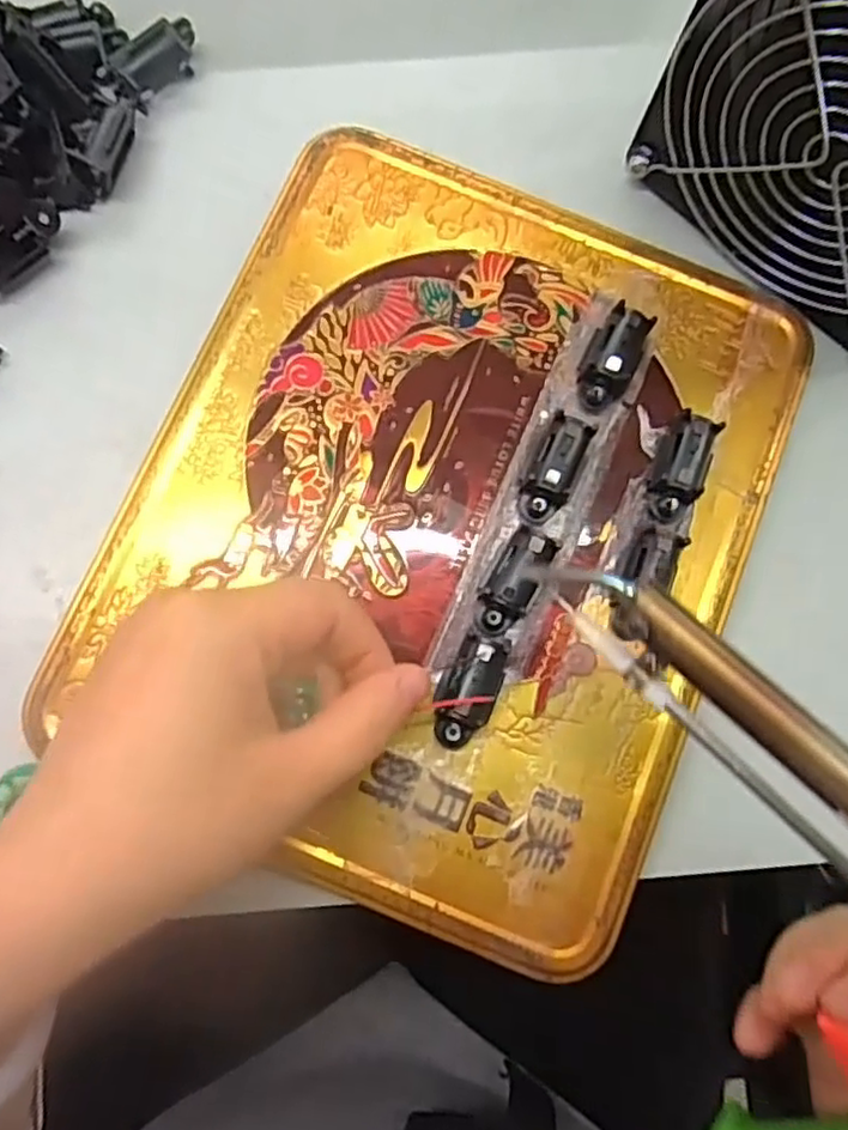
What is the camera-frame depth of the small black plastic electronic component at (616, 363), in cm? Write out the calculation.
Edges: (637, 311), (586, 409)
Physical span across the view ≈ 3.7 cm
Span in the image = √((637 - 586)² + (409 - 311)²) = 110 px
Focal length ≈ 770 px
Depth = focal length · physical span / span in the image = 770 · 3.7 / 110 = 25.9 cm
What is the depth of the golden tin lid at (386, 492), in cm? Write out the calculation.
Edges: (584, 218), (300, 878)
Physical span across the view ≈ 23.0 cm
Span in the image = √((584 - 300)² + (878 - 218)²) = 719 px
Depth = focal length · physical span / span in the image = 770 · 23.0 / 719 = 24.6 cm
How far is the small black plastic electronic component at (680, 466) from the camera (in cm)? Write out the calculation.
Edges: (696, 414), (662, 522)
Physical span across the view ≈ 3.7 cm
Span in the image = √((696 - 662)² + (522 - 414)²) = 113 px
Depth = focal length · physical span / span in the image = 770 · 3.7 / 113 = 25.2 cm
